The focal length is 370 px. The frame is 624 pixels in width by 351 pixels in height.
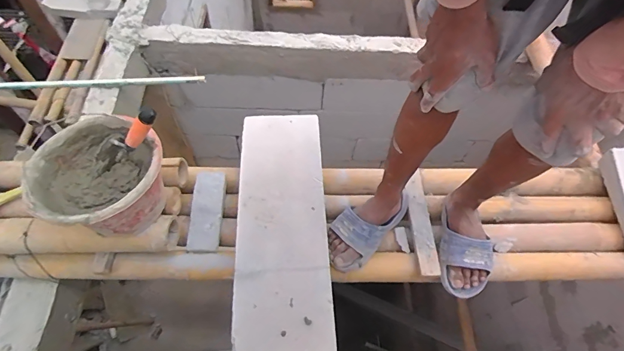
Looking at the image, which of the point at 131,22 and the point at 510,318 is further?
the point at 510,318

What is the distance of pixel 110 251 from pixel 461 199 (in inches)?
31.13

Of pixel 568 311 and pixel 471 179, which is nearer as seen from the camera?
pixel 471 179

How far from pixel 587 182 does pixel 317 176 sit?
27.98 inches

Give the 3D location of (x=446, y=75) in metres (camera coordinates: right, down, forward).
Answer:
(0.178, -0.133, 0.498)

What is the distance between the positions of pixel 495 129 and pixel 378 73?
2.321ft

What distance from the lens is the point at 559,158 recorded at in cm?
54.4

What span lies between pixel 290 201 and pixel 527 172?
48.1 centimetres

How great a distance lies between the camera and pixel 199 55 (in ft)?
4.553

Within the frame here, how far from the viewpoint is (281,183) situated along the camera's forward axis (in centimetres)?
88.9

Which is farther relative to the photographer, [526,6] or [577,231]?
[577,231]

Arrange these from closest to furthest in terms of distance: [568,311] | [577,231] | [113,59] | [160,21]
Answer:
[577,231] < [113,59] < [160,21] < [568,311]

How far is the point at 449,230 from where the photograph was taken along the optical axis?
867mm

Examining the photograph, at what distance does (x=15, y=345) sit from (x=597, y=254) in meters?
1.361

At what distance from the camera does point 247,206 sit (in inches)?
33.55

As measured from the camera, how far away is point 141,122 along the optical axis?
62.9cm

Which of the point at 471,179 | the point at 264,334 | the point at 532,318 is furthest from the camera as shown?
the point at 532,318

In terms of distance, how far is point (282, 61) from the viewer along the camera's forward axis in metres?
1.405

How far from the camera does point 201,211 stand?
906 millimetres

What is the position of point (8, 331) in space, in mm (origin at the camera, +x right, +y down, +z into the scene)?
(-699, 360, 864)

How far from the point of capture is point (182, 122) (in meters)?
1.609

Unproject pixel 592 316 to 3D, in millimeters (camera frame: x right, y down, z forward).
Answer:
(1247, 627, 1670)

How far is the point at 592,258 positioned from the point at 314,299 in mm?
669
